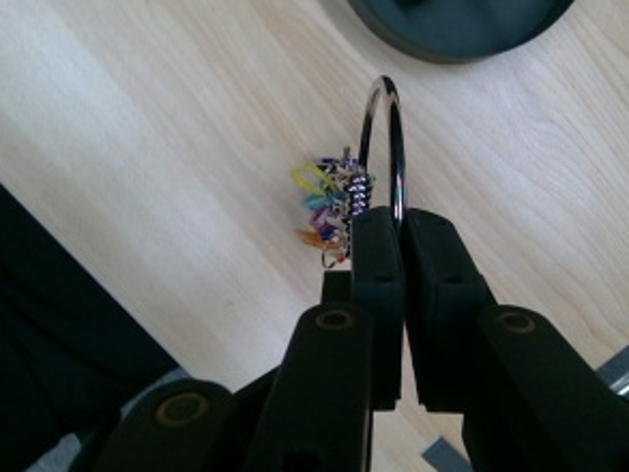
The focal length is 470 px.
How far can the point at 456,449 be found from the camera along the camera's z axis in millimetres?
339

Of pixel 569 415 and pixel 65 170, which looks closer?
pixel 569 415

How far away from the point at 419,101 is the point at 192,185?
151 millimetres

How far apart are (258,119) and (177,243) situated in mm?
94

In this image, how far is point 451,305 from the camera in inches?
3.08

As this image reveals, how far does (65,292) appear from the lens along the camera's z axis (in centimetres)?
39.2

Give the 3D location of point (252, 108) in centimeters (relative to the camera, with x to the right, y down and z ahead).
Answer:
(-3.7, -7.7, 28.6)

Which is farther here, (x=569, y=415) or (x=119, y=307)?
(x=119, y=307)

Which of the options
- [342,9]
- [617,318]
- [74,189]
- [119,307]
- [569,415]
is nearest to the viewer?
[569,415]

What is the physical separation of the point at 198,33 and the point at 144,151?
0.077 metres

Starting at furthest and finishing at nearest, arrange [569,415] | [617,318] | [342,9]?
[617,318], [342,9], [569,415]

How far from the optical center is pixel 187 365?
321mm

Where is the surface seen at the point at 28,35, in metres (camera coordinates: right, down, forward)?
(-0.160, -0.114, 0.277)

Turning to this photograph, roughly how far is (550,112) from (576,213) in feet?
0.234

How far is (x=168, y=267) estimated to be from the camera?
30.7cm

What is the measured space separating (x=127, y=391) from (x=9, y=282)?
0.131 meters

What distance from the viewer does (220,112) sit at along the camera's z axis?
0.286 metres

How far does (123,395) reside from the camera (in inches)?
16.73

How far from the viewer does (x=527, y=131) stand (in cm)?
29.1

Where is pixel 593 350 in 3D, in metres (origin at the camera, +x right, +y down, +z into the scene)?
(0.207, 0.085, 0.326)

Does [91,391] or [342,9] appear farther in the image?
[91,391]

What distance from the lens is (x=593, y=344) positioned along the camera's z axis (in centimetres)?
32.4

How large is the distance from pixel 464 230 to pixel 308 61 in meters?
0.147
